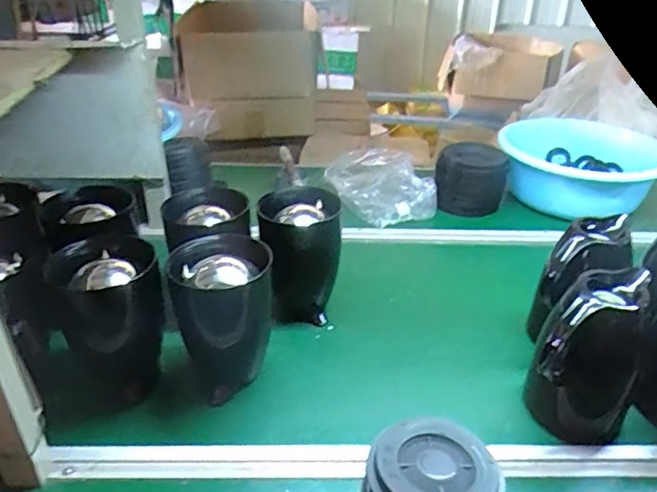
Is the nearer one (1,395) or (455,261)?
(1,395)

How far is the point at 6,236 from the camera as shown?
71.6cm

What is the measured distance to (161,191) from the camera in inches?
42.22

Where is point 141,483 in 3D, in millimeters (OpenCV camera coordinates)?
(-211, 270, 628)

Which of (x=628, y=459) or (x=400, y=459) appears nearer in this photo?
(x=400, y=459)

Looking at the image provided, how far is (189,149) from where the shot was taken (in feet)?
3.737

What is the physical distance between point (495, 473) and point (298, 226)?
47.1cm

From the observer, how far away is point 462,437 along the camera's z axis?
517 mm

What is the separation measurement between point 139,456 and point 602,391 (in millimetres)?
565

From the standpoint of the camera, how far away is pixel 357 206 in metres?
1.191

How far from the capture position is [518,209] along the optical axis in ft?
4.141

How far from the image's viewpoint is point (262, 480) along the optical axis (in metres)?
0.630

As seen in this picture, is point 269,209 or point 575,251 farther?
point 269,209

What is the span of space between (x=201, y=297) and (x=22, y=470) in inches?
10.71

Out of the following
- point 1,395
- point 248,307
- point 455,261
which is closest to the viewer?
point 1,395

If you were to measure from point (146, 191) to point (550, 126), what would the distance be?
98.9 cm

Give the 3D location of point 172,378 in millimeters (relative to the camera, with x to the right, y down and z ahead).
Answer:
(-219, 186, 776)

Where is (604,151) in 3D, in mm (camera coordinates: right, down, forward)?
(732, -251, 1423)

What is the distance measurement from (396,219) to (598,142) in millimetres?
649

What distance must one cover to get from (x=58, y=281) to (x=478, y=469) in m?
0.519

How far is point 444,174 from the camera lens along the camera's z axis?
3.994 ft

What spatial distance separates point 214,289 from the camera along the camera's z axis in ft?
2.261

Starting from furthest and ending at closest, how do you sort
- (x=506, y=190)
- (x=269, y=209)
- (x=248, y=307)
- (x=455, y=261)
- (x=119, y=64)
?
(x=506, y=190) → (x=455, y=261) → (x=119, y=64) → (x=269, y=209) → (x=248, y=307)
